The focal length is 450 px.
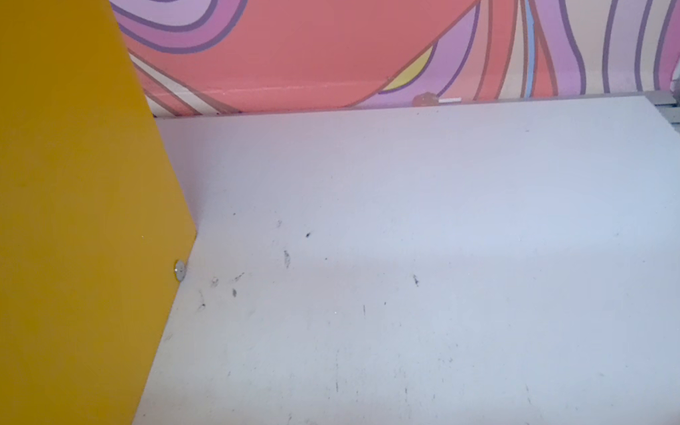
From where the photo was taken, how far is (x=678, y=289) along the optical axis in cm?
21.9

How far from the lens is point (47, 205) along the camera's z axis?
0.16m

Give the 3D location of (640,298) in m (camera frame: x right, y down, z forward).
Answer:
(0.156, 0.042, 0.216)

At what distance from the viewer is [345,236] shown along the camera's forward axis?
270 millimetres

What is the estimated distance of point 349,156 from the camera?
333 millimetres

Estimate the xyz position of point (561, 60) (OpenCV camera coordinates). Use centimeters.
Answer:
(19.7, -12.3, 40.0)

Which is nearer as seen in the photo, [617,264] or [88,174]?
[88,174]

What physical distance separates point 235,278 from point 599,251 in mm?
206

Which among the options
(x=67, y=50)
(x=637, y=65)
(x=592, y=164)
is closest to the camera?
(x=67, y=50)

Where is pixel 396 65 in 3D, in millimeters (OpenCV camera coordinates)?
(52, -117, 411)

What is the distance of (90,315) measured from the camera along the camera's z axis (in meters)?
0.17

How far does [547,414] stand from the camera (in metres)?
0.17

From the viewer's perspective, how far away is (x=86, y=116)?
0.604 feet

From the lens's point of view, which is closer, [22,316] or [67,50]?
[22,316]

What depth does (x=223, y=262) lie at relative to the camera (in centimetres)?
26.0

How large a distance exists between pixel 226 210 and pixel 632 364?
24.0cm

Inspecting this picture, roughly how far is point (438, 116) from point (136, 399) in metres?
0.28

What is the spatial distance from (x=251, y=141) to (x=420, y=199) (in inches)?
5.58

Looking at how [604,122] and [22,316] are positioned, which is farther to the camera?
[604,122]

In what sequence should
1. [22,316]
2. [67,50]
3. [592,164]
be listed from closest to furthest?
[22,316] < [67,50] < [592,164]

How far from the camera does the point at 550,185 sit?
0.29 meters

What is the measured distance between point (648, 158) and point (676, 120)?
10.4cm

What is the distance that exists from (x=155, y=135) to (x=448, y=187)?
17.5 cm
